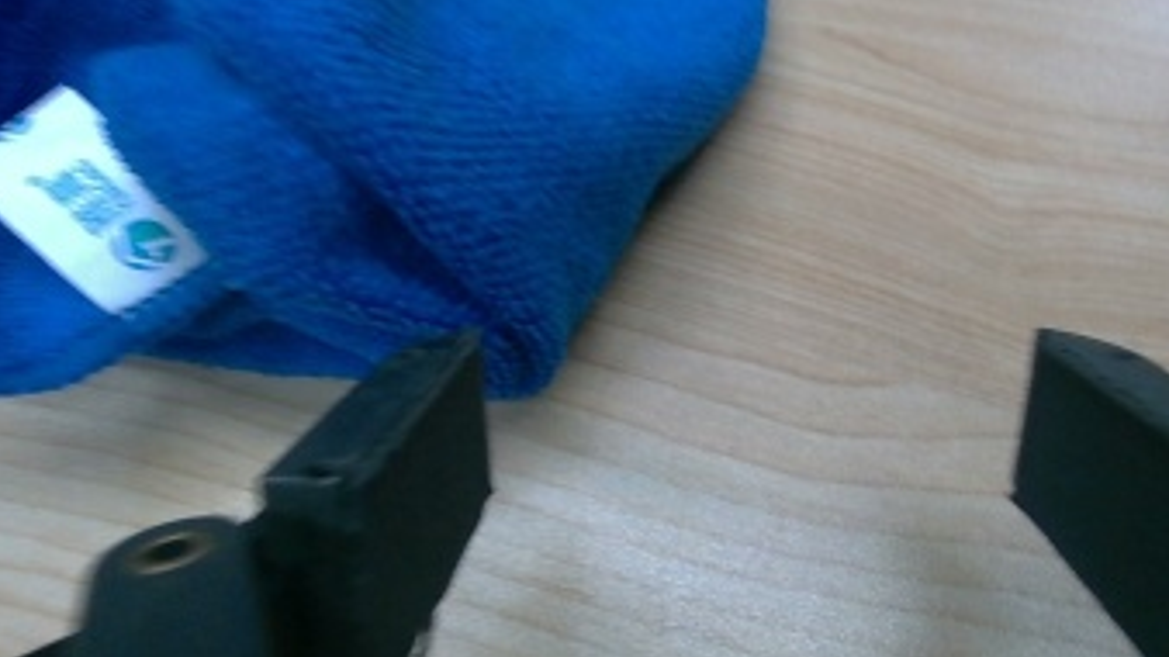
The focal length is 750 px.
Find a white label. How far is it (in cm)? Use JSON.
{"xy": [46, 174], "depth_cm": 11.2}
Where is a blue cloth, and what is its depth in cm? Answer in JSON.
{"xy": [409, 91], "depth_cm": 10.2}
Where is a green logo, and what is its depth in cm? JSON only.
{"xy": [143, 243], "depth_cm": 11.4}
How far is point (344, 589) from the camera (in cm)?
6.3
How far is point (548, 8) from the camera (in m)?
0.134
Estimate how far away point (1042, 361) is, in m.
0.088
